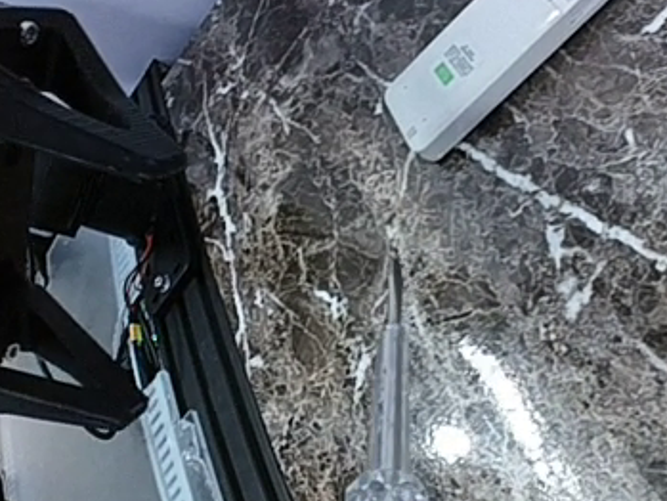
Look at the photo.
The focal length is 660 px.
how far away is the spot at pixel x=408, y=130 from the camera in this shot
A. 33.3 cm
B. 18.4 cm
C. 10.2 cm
A
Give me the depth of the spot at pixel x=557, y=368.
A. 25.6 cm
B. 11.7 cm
A
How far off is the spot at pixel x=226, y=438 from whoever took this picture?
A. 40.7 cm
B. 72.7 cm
A
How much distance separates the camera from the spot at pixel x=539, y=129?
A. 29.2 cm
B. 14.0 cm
A
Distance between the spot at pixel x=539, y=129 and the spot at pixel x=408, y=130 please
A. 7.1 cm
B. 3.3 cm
A
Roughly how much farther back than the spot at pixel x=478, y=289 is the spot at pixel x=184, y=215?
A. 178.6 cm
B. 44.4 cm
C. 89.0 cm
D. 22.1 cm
D
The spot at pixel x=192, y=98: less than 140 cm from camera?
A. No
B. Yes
B
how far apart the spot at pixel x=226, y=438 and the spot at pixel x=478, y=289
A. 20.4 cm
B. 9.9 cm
A
